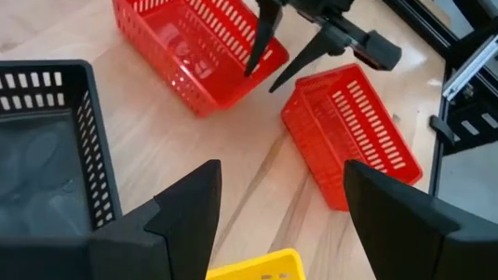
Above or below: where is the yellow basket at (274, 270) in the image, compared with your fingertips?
below
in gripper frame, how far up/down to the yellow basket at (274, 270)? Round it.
down: 13 cm
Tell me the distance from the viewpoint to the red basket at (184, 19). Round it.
34 cm
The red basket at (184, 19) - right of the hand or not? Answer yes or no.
no
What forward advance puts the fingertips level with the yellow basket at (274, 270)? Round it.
8 cm
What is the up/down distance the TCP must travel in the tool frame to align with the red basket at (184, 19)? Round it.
up: 5 cm
